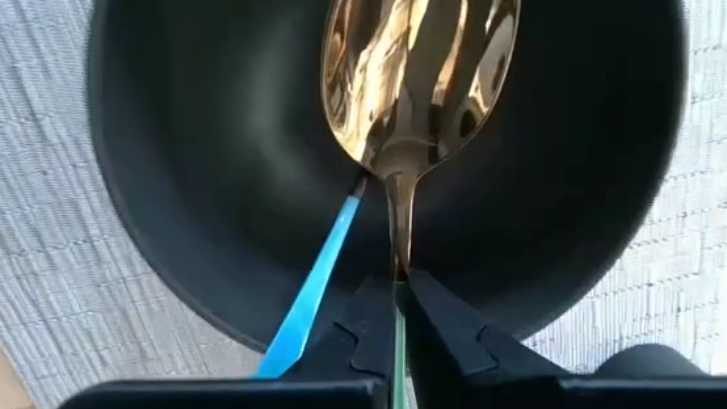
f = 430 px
Camera-to-gold spoon at pixel (419, 57) range, in cm?
Answer:
approximately 10.9 cm
Guess how far the surface at (93, 303) is from the lens. (Unit: cm)
Answer:
approximately 19.3 cm
From the surface at (93, 303), how far is the gold spoon at pixel (419, 57), in cm?
Answer:
approximately 18.2 cm
Camera distance of the surface at (587, 365), in cm?
Answer:
approximately 22.6 cm
Need the farther of the surface at (629, 32) and the surface at (490, 152) from the camera.
Answer:
the surface at (490, 152)
For this image, determine the depth of the surface at (104, 308). (Unit: cm)
Answer:
approximately 19.4 cm
Say the depth of the surface at (428, 206). (Unit: cm)
Answer:
approximately 15.4 cm
Give the depth of the surface at (150, 51) relative to the camera. (Unit: cm)
Answer:
approximately 10.7 cm
